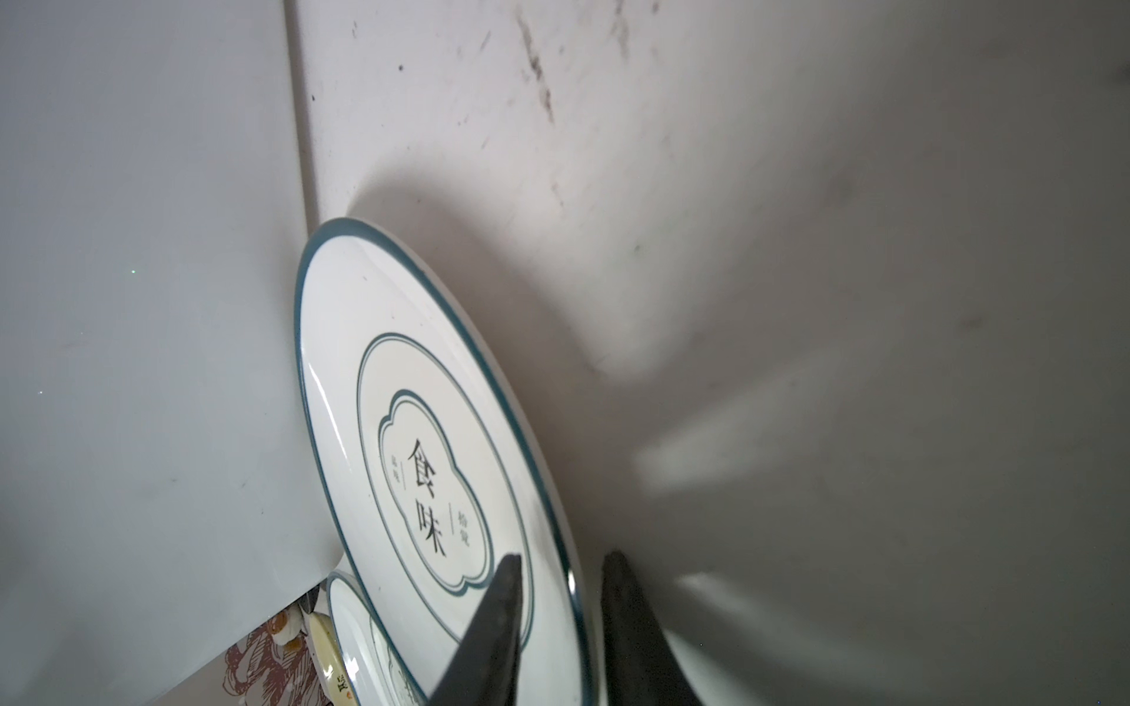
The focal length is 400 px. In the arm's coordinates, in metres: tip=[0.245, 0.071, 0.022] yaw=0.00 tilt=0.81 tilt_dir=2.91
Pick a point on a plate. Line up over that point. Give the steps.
Plate: at (441, 496)
Where the gripper would land: (559, 572)
Offset right in the picture: about -0.057 m
Offset up in the picture: about -0.010 m, ignoring height (the point only appears above the landing spot because of the viewpoint)
Picture right, in the arm's axes = (cos(yaw), sin(yaw)) = (cos(0.00), sin(0.00)) = (1.000, 0.000)
Picture up, in the arm's axes = (-sin(yaw), cos(yaw)) = (0.000, 1.000)
Move = offset right * picture right + offset up * picture up = -0.057 * (1.000, 0.000) + (-0.010) * (0.000, 1.000) = (-0.057, -0.010) m
New position = tip + move = (0.245, 0.071) + (-0.057, -0.010) = (0.188, 0.061) m
Distance to move = sqrt((-0.057)^2 + (-0.010)^2) = 0.058 m
Lined up already (within 0.02 m)? 0.058 >= 0.02, so no
